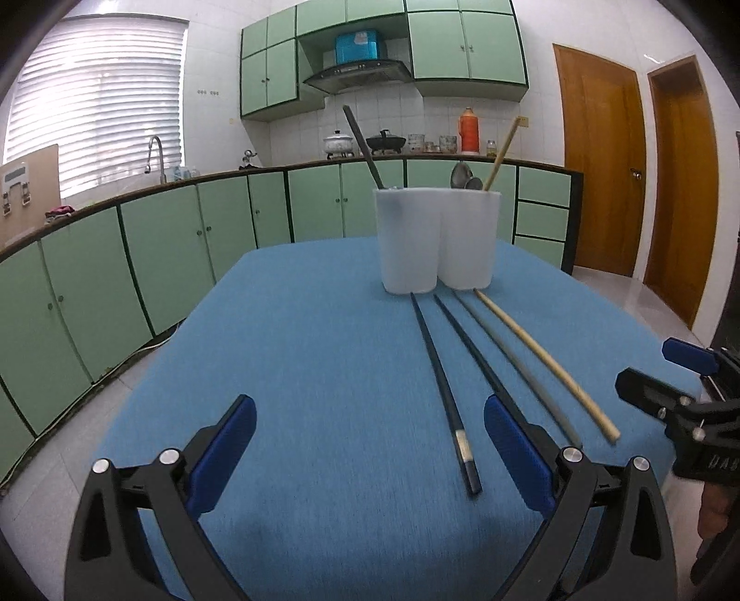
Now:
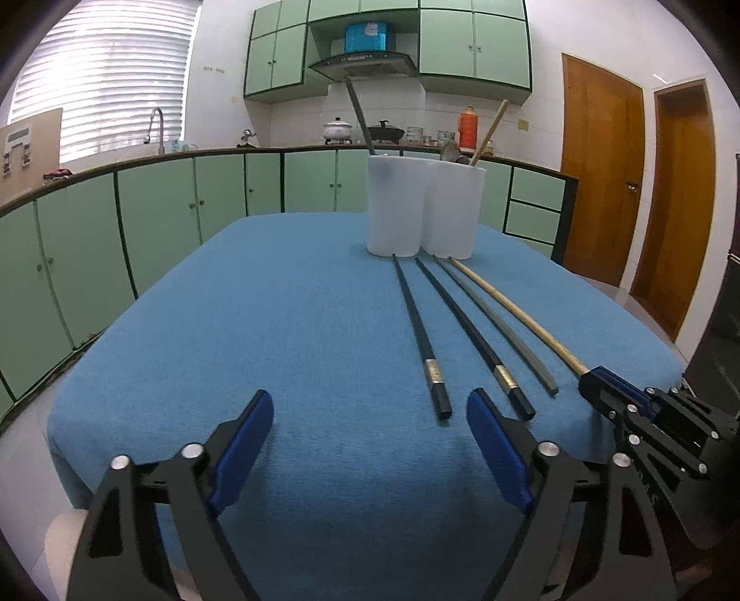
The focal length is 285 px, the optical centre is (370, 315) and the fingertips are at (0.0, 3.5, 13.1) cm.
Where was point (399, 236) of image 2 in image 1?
[415, 273]
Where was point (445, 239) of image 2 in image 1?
[463, 270]
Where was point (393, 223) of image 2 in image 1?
[408, 260]
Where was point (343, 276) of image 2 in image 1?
[363, 325]
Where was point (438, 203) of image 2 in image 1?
[453, 233]
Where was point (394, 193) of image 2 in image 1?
[407, 228]
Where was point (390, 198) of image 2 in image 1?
[403, 233]
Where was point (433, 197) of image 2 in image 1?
[448, 227]
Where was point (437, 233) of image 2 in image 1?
[454, 264]
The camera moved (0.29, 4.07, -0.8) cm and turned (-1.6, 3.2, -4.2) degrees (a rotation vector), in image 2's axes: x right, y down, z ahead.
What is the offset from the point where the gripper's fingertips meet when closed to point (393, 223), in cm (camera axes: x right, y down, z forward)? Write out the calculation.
Same point in image 1: (408, 260)
Lens distortion: too large to triangulate
Estimated depth ≈ 32.0 cm
Right of the camera ≈ 2.7 cm
Down from the camera ≈ -10.7 cm
From the fingertips = (right, down, depth) - fingertips = (2.7, -10.7, 32.0) - (0.0, 3.5, 13.1) = (2.7, -14.2, 18.9) cm
Between the fingers? no
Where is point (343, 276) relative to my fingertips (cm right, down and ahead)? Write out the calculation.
Same point in image 1: (363, 325)
Lens distortion: small
Without the rotation = (363, 325) rotated by (1.6, -3.2, 4.2) degrees = (347, 316)
Shift in y = 316 - 276 = 40 px
Pixels from centre = 316 - 315 = 1 px
Depth = (focal length * move down - pixels from centre * move ahead) / shift = (285 * 4.07 - 1 * (-0.8)) / 40 = (1159.95 - (-0.8)) / 40 = 1160.75 / 40 = 29.0 cm
Right of the camera = (x - centre x) * depth / focal length = (343 - 370) * 29.0 / 285 = -2.7 cm
Down from the camera = (y - centre y) * depth / focal length = (276 - 315) * 29.0 / 285 = -4.0 cm
From the fingertips = (right, down, depth) - fingertips = (-2.7, -4.0, 29.0) - (0.0, 3.5, 13.1) = (-2.7, -7.5, 15.9) cm
Between the fingers? no
